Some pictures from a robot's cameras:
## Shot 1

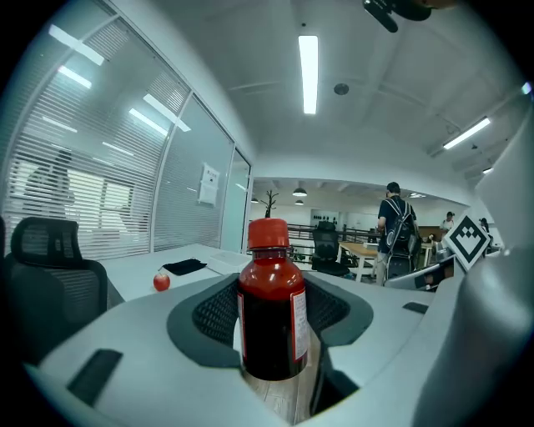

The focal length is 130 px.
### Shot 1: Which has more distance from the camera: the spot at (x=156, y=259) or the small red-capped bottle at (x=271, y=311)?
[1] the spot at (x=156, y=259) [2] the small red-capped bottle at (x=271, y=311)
[1]

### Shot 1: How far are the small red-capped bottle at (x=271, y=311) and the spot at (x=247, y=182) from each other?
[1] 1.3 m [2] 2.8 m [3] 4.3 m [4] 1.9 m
[2]

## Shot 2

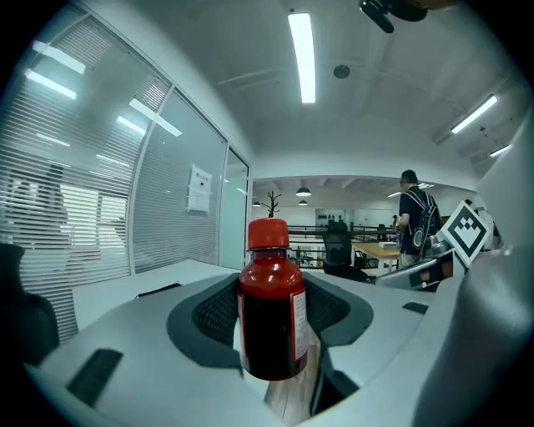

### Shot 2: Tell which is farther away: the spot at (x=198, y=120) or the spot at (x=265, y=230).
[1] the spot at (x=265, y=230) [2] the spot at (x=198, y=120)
[2]

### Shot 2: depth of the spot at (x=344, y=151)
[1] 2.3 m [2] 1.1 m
[1]

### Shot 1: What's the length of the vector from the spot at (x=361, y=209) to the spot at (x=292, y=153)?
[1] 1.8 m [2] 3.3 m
[2]

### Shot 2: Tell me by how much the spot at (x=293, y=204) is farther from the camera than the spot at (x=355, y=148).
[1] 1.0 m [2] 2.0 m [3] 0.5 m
[2]

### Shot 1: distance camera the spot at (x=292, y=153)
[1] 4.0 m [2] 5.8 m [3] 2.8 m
[3]

